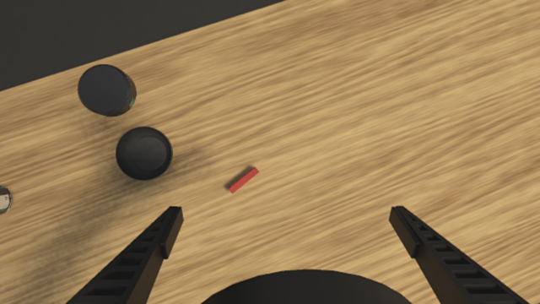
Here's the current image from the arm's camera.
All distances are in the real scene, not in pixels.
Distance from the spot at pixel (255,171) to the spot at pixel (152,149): 0.188 meters
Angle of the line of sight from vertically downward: 5 deg
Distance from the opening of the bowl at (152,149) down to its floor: 0.029 meters
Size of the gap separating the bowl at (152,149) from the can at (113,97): 0.038 meters
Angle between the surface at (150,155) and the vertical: 90 deg
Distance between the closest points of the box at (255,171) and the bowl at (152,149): 0.107 meters
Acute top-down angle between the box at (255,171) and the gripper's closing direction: 39 deg
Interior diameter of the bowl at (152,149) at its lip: 0.089 meters
